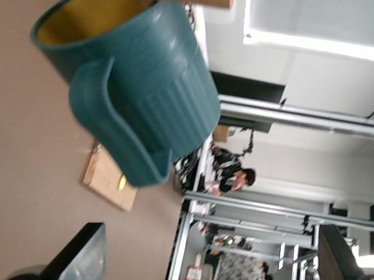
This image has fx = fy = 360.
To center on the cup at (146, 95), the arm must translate left.
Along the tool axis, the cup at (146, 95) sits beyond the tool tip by 0.019 meters.
